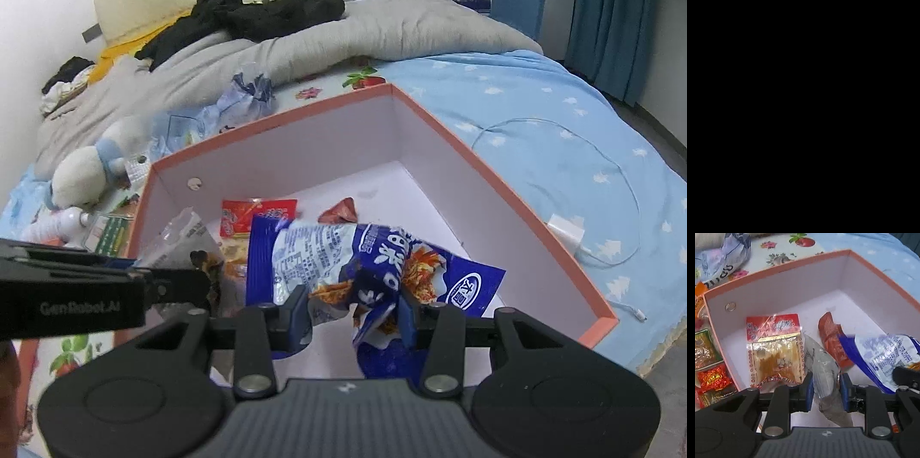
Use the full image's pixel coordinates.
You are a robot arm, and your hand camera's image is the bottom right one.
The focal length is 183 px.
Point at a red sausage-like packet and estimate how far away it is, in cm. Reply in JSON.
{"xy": [833, 337], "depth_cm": 31.8}
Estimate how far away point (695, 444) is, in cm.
4.2
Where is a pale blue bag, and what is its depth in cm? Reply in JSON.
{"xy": [711, 262], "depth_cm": 38.0}
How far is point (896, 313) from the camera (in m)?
0.344
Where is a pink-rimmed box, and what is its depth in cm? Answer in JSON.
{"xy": [789, 264], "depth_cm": 29.4}
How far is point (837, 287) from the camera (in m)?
0.434
